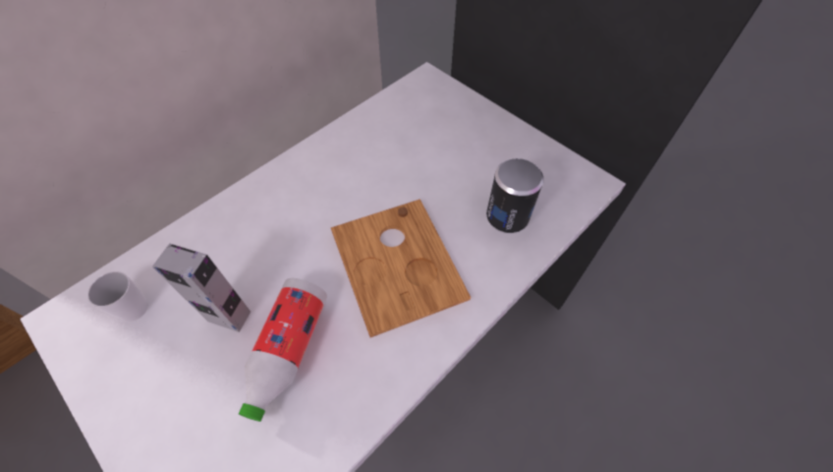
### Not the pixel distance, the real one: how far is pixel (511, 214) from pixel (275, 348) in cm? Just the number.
39.8

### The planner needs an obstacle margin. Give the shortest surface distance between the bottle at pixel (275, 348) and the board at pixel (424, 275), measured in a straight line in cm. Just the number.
4.2

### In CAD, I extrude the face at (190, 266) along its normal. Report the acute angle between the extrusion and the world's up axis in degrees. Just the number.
1

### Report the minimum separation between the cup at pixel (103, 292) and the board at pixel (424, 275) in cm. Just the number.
29.3

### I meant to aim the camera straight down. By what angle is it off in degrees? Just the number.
33

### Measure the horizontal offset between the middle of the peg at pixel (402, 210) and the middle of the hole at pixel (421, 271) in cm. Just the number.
11.7

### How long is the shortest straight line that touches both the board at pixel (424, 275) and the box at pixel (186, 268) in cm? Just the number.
15.3

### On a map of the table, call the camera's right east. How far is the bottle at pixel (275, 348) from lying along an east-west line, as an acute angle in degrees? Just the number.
75

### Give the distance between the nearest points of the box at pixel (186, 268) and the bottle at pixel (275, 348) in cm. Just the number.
4.6

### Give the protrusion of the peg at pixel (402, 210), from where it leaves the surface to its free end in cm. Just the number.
0.8

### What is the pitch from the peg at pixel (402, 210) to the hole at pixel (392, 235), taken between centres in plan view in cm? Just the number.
4.9

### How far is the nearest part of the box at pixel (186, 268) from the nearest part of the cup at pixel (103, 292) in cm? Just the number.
9.2

